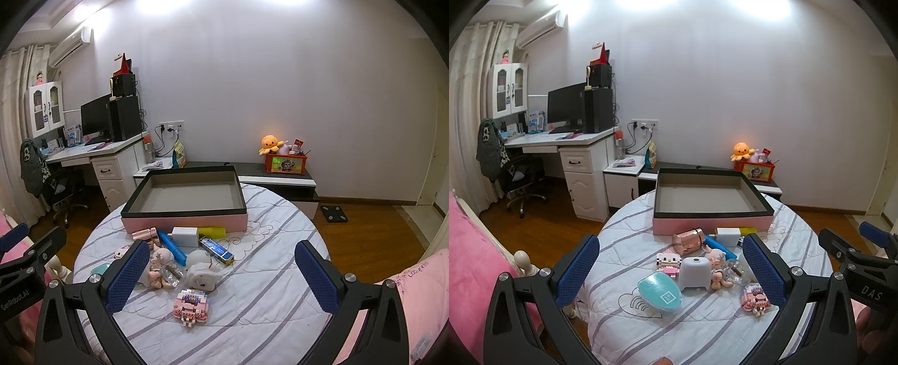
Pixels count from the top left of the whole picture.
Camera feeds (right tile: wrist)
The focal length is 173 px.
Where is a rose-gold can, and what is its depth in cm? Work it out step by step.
Position in the image: (689, 243)
Opposite edges: (673, 246), (704, 238)
Apparent size = √((704 - 673)² + (246 - 238)²) = 32 px
Actual size ≈ 6.1 cm
Distance = focal length × actual size / apparent size = 173 × 6.1 / 32 = 33.0 cm
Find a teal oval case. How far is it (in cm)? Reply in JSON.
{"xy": [659, 292], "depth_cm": 20.7}
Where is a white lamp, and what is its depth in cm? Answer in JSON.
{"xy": [695, 272], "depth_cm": 23.6}
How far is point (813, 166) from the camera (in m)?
1.36
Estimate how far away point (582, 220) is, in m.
1.41
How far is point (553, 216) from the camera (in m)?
1.39
